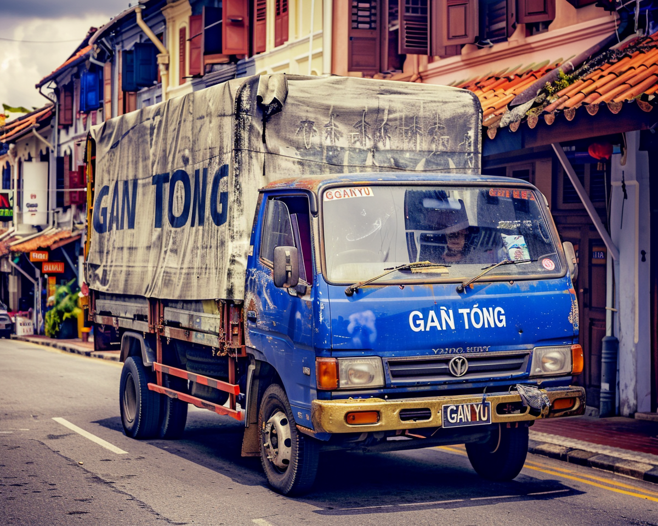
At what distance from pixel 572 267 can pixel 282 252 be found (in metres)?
2.22

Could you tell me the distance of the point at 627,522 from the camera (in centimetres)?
644

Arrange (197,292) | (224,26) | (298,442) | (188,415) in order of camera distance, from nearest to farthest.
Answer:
(298,442)
(197,292)
(188,415)
(224,26)

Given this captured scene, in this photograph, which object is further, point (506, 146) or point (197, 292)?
point (506, 146)

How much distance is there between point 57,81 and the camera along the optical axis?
39.8 m

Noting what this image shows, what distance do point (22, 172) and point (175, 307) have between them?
34344 millimetres

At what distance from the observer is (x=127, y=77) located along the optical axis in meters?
30.2

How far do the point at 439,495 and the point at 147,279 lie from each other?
13.0 ft

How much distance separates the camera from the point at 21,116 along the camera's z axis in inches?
1826

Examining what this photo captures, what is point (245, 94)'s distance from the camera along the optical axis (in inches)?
302

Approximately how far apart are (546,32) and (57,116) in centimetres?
2876

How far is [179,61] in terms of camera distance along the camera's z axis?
27922 millimetres

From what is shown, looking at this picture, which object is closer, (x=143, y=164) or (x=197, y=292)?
(x=197, y=292)

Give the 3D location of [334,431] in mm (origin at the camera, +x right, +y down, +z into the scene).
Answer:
(38, 1114, 6219)

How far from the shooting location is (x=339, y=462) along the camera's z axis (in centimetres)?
873

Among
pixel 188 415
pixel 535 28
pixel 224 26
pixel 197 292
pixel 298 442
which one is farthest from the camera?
pixel 224 26

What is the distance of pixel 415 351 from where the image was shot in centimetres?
641

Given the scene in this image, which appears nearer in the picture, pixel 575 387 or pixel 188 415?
pixel 575 387

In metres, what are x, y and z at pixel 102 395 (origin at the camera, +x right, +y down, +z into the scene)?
(-3.45, 2.02, 14.36)

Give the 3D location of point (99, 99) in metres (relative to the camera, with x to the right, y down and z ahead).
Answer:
(-8.42, -6.01, 34.53)

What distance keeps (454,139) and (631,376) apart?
476cm

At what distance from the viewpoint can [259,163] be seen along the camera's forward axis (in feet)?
25.5

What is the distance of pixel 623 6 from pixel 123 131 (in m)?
6.47
